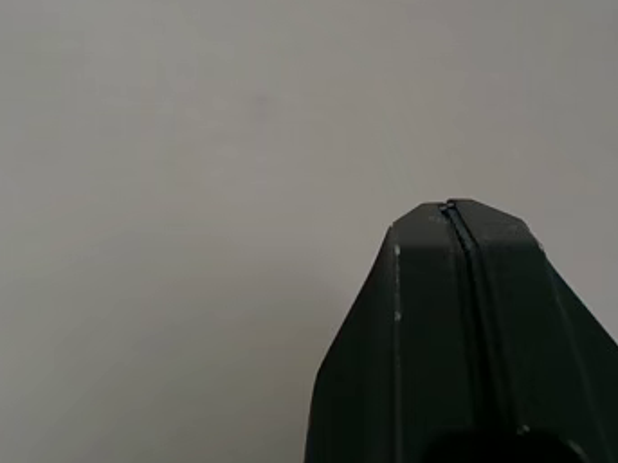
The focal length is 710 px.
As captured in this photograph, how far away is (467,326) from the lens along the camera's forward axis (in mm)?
66

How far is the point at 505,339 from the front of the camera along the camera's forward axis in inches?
2.49

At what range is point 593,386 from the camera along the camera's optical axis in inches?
2.43

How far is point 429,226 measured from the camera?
8.1 cm

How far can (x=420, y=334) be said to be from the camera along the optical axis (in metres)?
0.064

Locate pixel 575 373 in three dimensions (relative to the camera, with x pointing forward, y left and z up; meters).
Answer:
(0.062, -0.023, -0.013)

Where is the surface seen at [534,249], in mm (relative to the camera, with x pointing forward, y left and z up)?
(73, -24, -2)

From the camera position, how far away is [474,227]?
0.078m

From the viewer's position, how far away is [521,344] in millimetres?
63

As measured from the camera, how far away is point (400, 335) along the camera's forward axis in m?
0.064

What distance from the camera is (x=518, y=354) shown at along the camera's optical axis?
62mm
